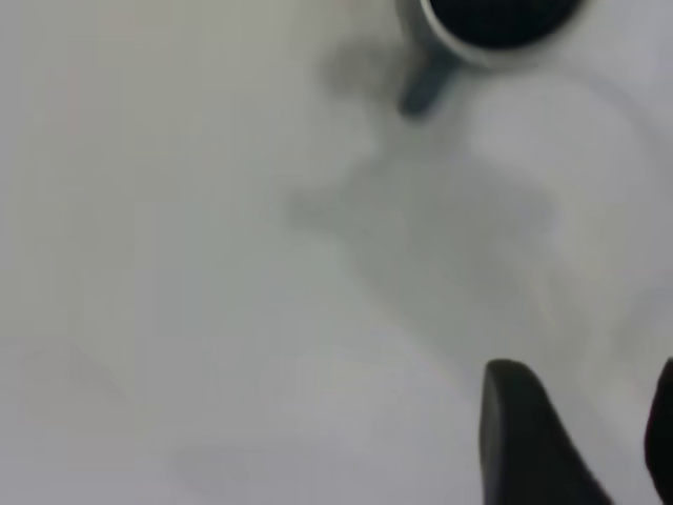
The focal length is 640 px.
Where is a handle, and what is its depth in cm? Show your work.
Location: (428, 79)
Opposite edges: (412, 74), (439, 93)
Size in pixels = √((439 - 412)² + (93 - 74)²) = 33 px
True size ≈ 2.0 cm
Depth = focal length × true size / size in pixels = 640 × 2.0 / 33 = 38.8 cm
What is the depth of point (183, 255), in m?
0.454
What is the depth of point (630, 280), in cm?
42.3
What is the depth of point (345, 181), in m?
0.425
